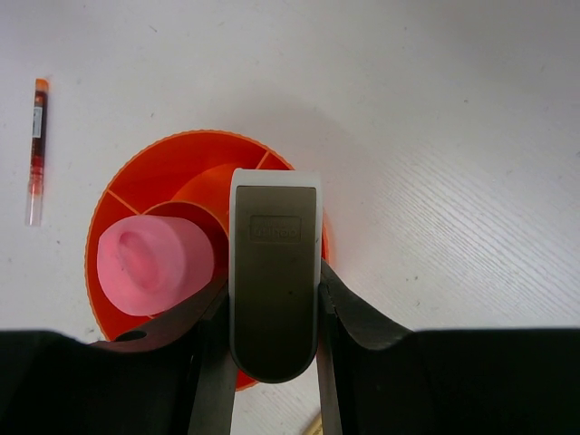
From the camera's point of view, is the spot at (516, 109) more than 10 cm away?
(1) Yes (2) No
(1)
depth of the spot at (62, 86)
(1) 24.2 cm (2) 34.0 cm
(2)
Which is nearer to us in this shot, the spot at (503, 256) or the spot at (80, 33)?
(1) the spot at (80, 33) (2) the spot at (503, 256)
(2)
How long would a straight line from the spot at (516, 109) to the spot at (111, 108) be?
(1) 48.4 cm (2) 68.9 cm (3) 34.0 cm (4) 23.9 cm
(3)
camera distance: the spot at (246, 311) less than the spot at (178, 101)?
(1) No (2) Yes
(2)
